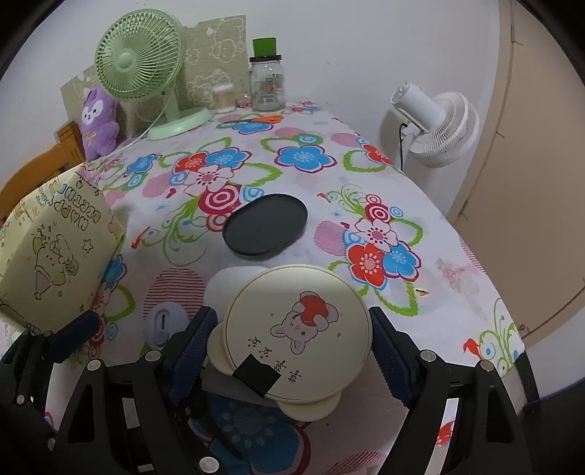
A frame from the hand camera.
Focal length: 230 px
**Say the depth of the cream round case at (295, 328). Answer in centimeters. No need to be exact.**
10 cm

**Does the flowered tablecloth at (365, 164) lie beyond 20 cm of the camera?**
Yes

**camera to the white fan at (434, 124) distance pls
Answer in centimeters. No need to be exact.**
48 cm

